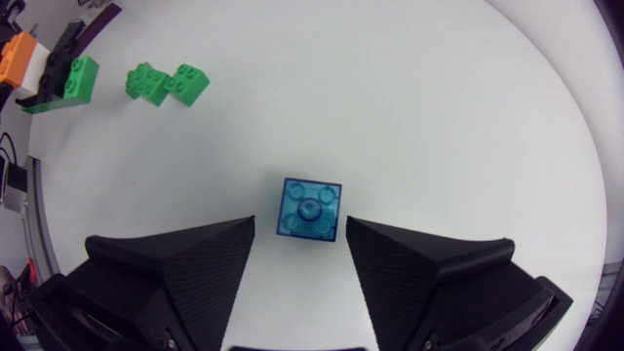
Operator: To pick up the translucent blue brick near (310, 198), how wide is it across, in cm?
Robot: 3.0cm
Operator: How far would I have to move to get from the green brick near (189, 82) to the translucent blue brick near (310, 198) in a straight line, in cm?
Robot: 15.2cm
